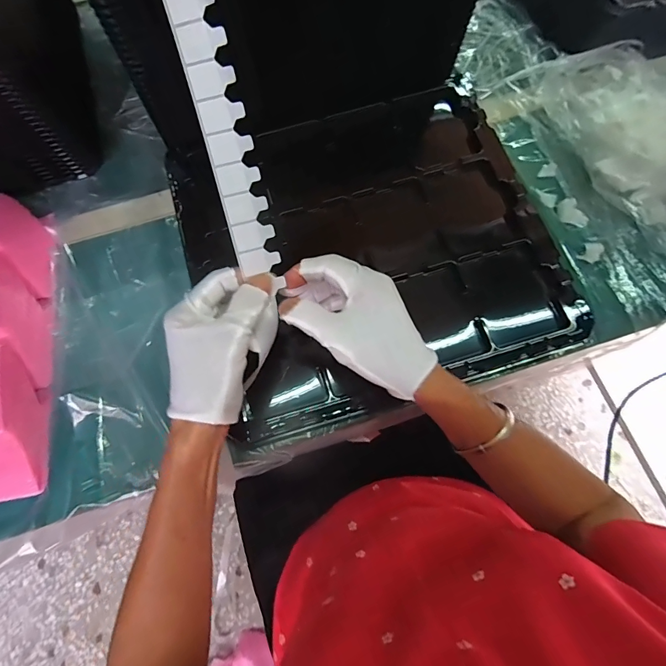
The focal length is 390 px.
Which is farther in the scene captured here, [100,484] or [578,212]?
[578,212]

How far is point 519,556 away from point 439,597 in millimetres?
60

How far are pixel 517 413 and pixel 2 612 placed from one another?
144.4cm

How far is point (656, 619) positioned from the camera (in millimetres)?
236

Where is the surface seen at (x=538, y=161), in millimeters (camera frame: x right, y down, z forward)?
(256, -221, 491)

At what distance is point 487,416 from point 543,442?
0.065 metres

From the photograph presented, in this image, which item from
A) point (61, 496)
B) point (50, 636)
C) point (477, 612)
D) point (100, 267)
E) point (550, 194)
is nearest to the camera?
point (477, 612)

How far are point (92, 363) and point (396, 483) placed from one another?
37.4 centimetres

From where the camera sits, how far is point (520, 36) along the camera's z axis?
511mm

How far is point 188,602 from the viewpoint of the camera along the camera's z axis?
298 millimetres

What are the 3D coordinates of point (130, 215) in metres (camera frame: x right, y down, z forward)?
(-0.256, -0.151, 0.457)

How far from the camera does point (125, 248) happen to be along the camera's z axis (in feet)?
1.463

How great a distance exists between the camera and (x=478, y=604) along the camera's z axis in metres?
0.267

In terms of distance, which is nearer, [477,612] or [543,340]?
[477,612]

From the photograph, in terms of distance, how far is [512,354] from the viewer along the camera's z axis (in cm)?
39.2

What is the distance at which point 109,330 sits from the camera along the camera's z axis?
413 millimetres

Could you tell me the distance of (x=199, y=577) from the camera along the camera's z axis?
30.6cm

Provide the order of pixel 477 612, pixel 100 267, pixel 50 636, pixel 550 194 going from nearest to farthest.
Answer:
pixel 477 612, pixel 100 267, pixel 550 194, pixel 50 636

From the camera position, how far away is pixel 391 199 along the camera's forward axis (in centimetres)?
42.3

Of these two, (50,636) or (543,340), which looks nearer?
(543,340)

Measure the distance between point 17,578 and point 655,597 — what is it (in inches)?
52.23

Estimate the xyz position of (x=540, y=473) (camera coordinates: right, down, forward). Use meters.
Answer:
(0.168, 0.111, 0.348)

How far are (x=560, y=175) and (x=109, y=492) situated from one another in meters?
0.619
